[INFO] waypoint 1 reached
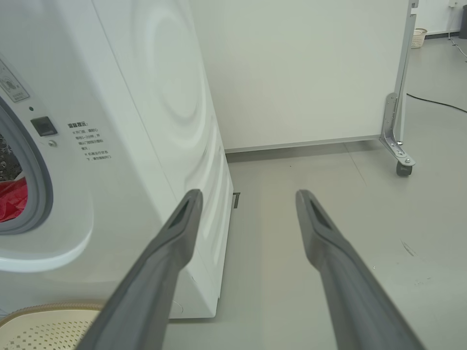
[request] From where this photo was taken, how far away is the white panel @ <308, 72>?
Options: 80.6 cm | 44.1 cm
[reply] 80.6 cm
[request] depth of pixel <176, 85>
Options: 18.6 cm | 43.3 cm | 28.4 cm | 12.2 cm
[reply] 43.3 cm
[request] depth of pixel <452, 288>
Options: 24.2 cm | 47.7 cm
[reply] 47.7 cm
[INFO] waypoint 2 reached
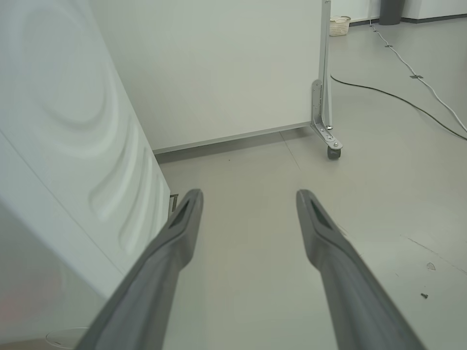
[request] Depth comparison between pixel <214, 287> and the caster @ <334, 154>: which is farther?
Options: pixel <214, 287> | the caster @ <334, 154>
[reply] the caster @ <334, 154>
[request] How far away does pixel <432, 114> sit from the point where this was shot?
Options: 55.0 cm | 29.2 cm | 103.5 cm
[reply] 103.5 cm
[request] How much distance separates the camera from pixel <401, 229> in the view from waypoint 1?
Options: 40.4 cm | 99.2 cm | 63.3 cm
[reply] 63.3 cm
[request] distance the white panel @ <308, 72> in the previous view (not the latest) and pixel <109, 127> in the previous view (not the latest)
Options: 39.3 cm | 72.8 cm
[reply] 72.8 cm
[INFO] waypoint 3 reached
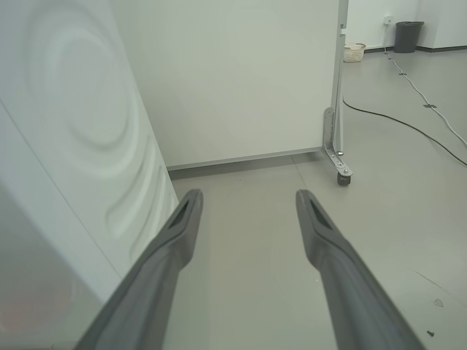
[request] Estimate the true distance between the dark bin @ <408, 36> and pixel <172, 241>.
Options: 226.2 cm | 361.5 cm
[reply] 361.5 cm
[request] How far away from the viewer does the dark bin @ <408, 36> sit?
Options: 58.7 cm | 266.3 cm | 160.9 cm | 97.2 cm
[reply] 266.3 cm
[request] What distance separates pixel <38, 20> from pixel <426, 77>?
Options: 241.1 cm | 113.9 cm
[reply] 241.1 cm
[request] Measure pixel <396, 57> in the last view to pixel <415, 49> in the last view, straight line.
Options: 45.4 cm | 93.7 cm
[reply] 45.4 cm
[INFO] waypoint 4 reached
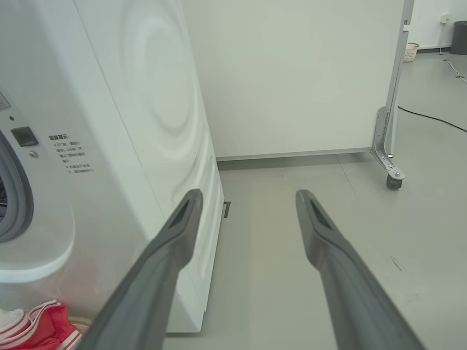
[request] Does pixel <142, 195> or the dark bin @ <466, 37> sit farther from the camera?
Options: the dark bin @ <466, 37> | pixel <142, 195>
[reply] the dark bin @ <466, 37>
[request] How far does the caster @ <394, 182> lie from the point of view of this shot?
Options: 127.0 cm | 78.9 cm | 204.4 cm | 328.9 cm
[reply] 78.9 cm
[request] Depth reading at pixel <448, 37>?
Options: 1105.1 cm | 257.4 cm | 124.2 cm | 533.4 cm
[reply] 257.4 cm
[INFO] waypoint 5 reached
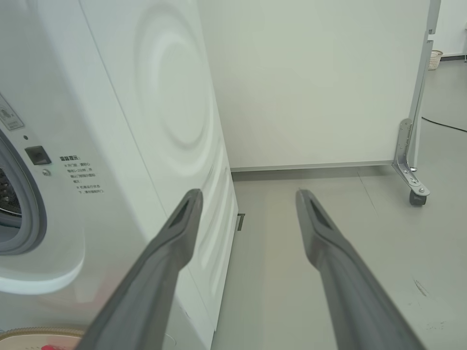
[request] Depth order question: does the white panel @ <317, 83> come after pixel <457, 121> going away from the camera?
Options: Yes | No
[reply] No
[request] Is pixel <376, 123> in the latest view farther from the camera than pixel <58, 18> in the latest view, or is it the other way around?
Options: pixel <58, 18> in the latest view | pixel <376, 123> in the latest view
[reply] pixel <376, 123> in the latest view
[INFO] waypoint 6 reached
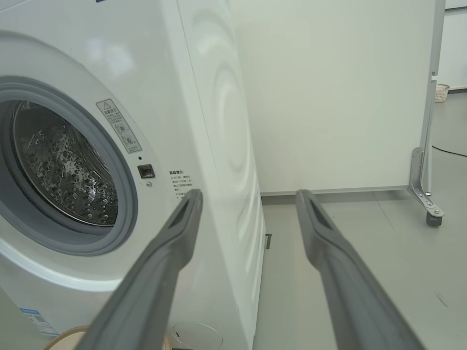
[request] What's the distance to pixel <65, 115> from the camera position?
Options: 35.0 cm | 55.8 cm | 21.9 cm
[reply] 35.0 cm
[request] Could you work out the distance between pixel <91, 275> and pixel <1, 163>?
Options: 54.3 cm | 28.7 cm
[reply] 28.7 cm
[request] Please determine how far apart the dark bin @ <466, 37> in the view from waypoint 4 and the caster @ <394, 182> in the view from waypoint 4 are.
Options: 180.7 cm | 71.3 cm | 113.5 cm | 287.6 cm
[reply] 287.6 cm
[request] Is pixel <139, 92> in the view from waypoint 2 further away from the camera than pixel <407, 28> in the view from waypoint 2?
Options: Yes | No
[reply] No
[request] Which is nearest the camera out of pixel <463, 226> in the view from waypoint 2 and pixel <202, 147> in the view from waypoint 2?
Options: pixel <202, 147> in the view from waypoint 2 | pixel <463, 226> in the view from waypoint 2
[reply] pixel <463, 226> in the view from waypoint 2
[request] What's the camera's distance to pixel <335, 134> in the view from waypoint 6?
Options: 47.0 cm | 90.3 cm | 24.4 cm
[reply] 90.3 cm
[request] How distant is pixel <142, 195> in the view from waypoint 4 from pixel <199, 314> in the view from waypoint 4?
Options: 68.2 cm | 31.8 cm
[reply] 31.8 cm
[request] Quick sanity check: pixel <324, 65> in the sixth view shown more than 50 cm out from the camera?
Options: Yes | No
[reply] Yes
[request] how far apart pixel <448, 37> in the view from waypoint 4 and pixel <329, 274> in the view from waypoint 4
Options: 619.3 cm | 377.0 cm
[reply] 377.0 cm
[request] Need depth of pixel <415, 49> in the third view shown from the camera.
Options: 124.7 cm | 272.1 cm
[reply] 272.1 cm
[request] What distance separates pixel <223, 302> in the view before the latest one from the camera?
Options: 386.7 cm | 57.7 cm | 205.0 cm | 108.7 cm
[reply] 57.7 cm
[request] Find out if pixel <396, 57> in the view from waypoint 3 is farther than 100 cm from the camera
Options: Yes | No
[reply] Yes
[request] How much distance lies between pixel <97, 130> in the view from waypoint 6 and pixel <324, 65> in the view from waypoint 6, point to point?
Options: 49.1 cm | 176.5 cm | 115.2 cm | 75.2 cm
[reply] 75.2 cm
